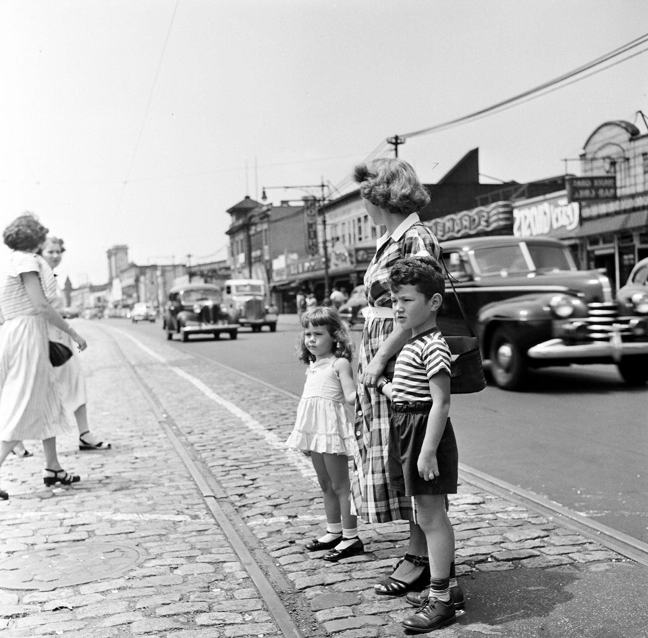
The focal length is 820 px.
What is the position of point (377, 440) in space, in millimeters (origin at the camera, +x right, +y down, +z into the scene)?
(216, 496, 3316)

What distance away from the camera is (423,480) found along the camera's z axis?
10.1 feet

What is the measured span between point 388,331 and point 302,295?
131 feet

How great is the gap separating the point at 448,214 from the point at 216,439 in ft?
139

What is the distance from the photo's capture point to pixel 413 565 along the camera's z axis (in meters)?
3.48

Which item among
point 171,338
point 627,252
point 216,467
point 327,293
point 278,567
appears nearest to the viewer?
point 278,567

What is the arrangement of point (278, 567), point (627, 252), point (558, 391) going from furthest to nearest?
point (627, 252) > point (558, 391) > point (278, 567)

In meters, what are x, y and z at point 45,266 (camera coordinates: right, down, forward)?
(-1.92, -0.36, 5.60)

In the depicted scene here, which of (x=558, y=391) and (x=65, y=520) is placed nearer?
(x=65, y=520)

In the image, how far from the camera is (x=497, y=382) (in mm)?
10477

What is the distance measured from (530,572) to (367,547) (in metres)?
0.84

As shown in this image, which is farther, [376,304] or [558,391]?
[558,391]

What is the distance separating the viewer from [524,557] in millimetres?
3836

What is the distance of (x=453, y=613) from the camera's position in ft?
10.3

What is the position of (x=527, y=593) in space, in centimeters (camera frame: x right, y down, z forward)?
(84, 114, 337)

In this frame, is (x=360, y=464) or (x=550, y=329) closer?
(x=360, y=464)

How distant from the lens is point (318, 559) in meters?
3.92

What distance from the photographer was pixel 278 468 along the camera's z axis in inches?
237

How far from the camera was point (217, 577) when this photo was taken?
3.71 m

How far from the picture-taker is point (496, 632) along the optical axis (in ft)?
9.89

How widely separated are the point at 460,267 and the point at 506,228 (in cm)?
1929

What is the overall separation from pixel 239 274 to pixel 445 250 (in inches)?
2624

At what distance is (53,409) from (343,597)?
3.04m
